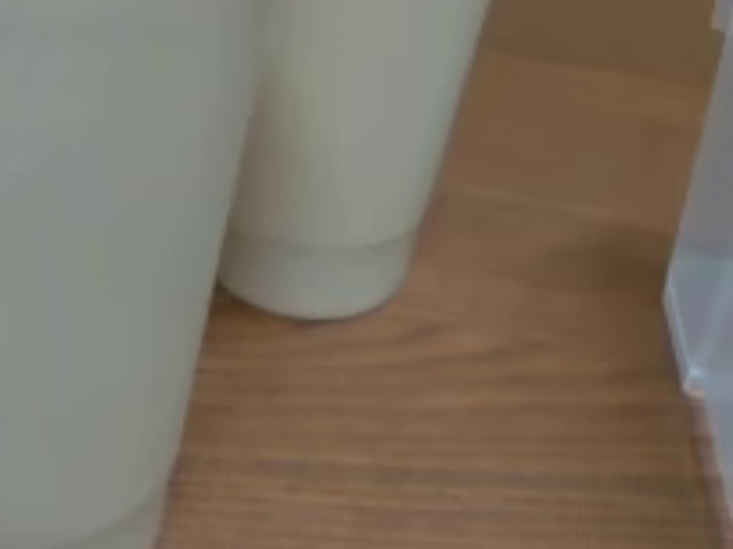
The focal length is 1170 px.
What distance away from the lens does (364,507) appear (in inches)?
13.09

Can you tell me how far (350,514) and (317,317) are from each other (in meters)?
0.09

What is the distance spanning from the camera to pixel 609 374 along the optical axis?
0.39 m

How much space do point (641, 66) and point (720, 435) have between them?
0.30 meters

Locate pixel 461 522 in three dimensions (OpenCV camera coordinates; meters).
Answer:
(0.028, 0.069, 0.333)

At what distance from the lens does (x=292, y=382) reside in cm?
37.1

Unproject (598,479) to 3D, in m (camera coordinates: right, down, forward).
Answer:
(0.071, 0.062, 0.353)

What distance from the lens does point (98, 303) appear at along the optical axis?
233mm

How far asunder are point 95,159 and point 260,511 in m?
0.14

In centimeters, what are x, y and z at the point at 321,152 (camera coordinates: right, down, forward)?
(-1.2, -3.7, 35.3)

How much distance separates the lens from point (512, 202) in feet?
1.57

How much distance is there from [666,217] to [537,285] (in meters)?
0.09

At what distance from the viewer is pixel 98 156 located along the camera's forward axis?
21.0cm

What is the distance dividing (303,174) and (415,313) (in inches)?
2.94

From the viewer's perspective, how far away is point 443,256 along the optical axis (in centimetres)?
43.9

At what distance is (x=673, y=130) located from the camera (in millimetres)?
559

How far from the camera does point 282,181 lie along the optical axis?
1.188 feet

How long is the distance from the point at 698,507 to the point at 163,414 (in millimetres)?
169
